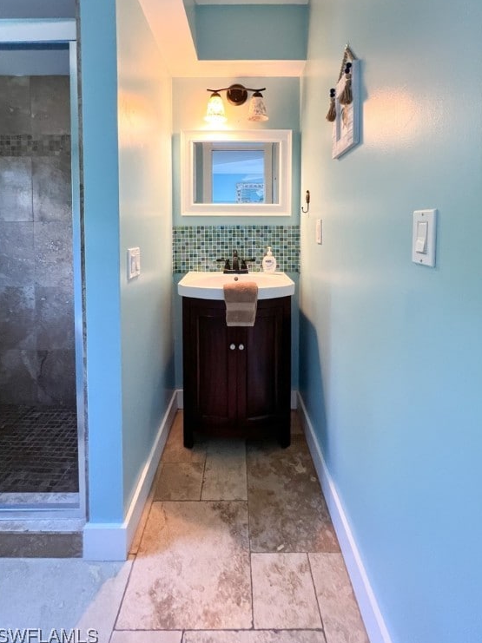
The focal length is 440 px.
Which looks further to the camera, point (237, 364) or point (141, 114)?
point (237, 364)

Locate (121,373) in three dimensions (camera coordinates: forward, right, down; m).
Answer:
(1.60, -0.43, 0.19)

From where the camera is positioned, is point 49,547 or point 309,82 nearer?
point 49,547

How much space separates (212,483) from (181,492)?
0.51 ft

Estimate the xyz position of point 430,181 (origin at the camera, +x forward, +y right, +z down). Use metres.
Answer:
(0.89, 0.38, -0.28)

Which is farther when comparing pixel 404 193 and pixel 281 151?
pixel 281 151

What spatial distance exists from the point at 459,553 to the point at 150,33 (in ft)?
7.46

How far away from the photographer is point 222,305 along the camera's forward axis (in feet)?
7.38

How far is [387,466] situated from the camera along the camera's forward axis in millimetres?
1156

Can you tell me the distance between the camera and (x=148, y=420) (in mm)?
2080

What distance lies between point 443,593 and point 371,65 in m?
1.33

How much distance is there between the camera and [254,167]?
2.79 meters

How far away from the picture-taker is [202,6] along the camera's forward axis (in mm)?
2422

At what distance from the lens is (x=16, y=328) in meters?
2.89

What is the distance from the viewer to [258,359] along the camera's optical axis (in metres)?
2.34

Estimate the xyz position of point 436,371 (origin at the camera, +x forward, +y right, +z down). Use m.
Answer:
(0.87, 0.38, 0.10)

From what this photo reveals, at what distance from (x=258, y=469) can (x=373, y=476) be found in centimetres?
105

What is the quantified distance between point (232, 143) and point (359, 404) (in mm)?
1964

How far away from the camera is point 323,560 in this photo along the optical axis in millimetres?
1608

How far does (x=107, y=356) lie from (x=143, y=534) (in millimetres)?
748

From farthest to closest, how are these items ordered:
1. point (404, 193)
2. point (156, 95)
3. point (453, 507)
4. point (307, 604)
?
point (156, 95)
point (307, 604)
point (404, 193)
point (453, 507)

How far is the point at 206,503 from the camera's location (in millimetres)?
1954

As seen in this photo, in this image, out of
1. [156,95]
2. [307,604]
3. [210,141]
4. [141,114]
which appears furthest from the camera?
[210,141]
